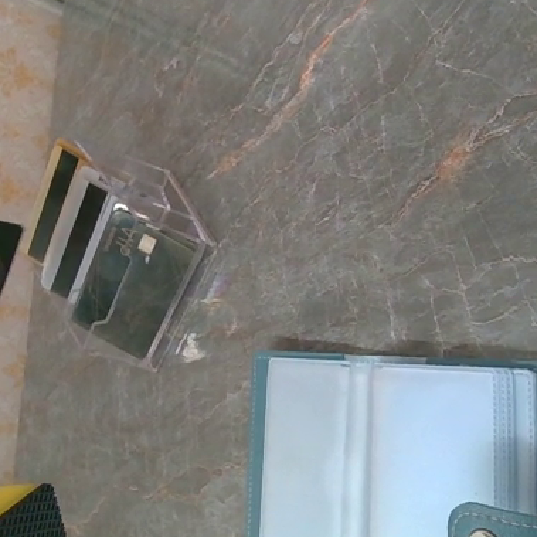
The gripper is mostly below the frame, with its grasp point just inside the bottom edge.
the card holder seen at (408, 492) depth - 20 centimeters
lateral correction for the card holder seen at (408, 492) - Right
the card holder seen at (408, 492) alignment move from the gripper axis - Right 3 centimeters and down 8 centimeters
